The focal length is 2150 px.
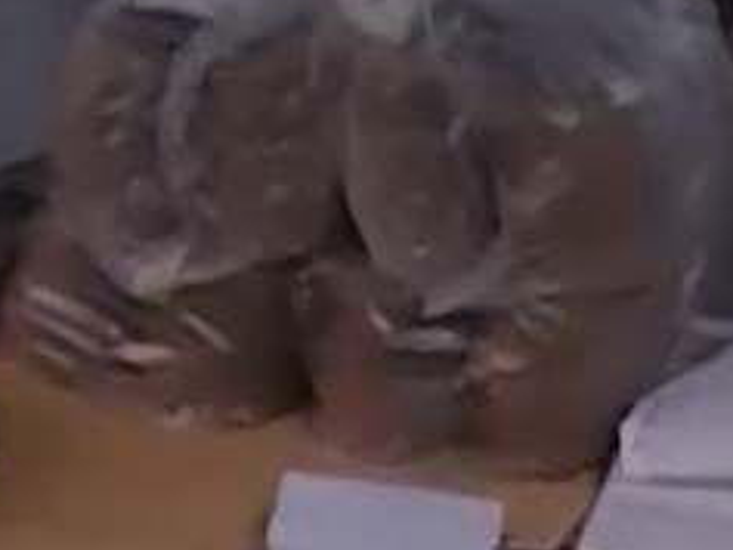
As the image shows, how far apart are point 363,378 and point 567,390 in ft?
0.391

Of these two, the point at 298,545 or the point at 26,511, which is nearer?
the point at 298,545

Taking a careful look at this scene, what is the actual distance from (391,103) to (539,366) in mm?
176

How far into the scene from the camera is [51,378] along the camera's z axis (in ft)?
4.332

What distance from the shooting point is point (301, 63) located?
4.033 ft

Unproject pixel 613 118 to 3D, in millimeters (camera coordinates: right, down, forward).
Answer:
(142, -90, 1228)

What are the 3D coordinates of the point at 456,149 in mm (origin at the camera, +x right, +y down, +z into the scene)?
(50, -70, 1205)

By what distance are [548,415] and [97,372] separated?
0.276 metres

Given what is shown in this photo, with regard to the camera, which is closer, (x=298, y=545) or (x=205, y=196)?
(x=298, y=545)

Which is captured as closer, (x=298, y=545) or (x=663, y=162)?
(x=298, y=545)

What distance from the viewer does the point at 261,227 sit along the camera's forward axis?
127.1 cm

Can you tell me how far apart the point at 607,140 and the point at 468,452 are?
19.9 cm

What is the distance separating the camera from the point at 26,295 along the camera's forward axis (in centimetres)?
132.9

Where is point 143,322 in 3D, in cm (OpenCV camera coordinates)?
(-13.6, 2.9, 133.0)

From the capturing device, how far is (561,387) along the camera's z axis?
4.090 feet

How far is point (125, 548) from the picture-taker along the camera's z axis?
1217 mm

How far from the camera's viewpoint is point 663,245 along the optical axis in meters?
1.288

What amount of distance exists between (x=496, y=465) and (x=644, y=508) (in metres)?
0.095

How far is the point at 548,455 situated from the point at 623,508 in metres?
0.066

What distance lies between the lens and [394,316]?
1254 millimetres

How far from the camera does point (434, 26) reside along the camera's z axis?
1225 millimetres
